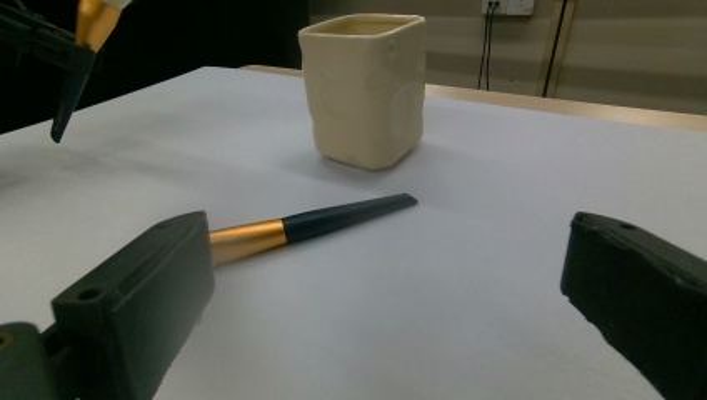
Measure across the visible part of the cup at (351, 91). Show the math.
Actual size ≈ 9.7 cm
Edges: (305, 91), (424, 91)
Size in pixels = 424 - 305 = 119 px
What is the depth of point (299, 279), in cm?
21.4
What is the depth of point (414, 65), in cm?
28.1
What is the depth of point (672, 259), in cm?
6.7
